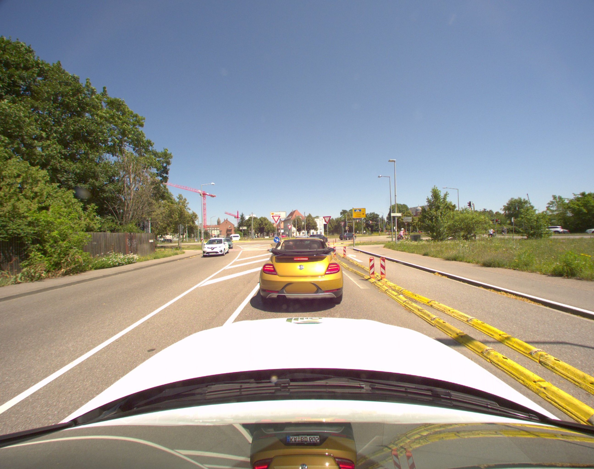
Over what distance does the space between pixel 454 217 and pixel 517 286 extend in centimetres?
2183

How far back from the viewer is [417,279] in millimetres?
7335

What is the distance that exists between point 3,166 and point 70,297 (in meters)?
8.79

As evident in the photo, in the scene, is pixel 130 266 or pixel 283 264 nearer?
pixel 283 264

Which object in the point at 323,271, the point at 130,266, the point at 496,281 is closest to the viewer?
the point at 323,271

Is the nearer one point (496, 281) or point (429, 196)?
point (496, 281)

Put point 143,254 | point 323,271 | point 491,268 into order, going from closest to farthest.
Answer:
point 323,271
point 491,268
point 143,254

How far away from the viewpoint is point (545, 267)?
23.0 feet

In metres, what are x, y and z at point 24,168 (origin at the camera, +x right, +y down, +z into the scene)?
(-13.89, -3.21, 11.16)

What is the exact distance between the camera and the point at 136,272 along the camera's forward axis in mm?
11332

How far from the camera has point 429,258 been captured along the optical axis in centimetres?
1162

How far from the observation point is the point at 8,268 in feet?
28.2

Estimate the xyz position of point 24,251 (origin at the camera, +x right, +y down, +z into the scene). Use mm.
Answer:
(-11413, 756, 9161)

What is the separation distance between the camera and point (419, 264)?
9.91m

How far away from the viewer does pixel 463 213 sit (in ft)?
74.1

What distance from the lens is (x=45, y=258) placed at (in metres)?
9.77

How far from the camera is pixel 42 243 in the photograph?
9859 millimetres

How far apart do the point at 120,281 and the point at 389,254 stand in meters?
14.0

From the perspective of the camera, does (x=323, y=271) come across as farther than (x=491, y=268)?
No

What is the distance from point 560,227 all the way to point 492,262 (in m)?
50.1

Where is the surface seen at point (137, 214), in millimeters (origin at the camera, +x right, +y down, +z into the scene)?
(-13046, -1464, 17720)

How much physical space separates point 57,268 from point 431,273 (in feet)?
52.3

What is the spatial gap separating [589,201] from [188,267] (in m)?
66.4
